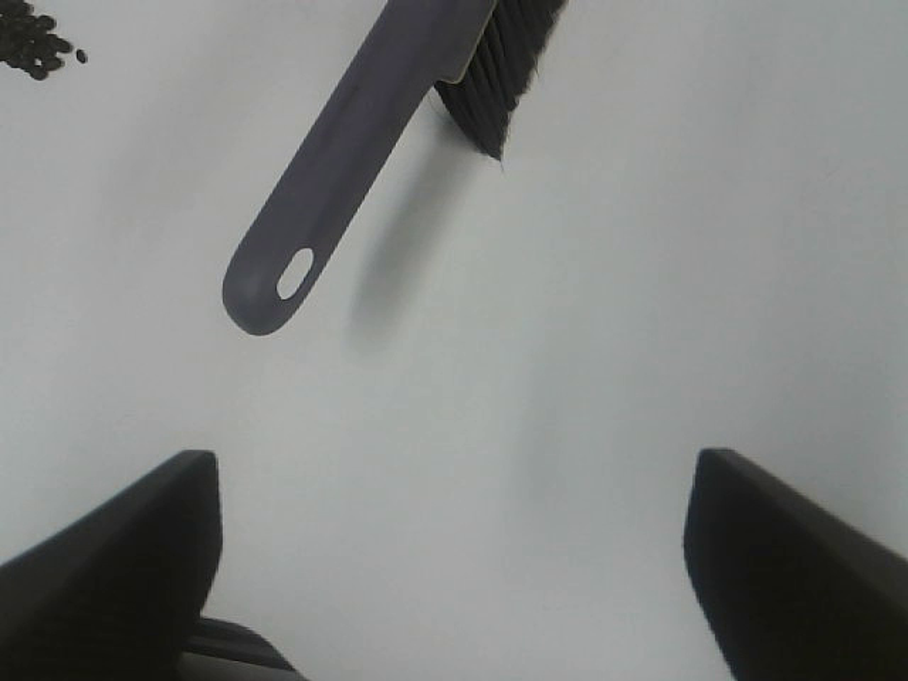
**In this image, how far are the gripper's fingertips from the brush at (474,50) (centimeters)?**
Around 26.1 cm

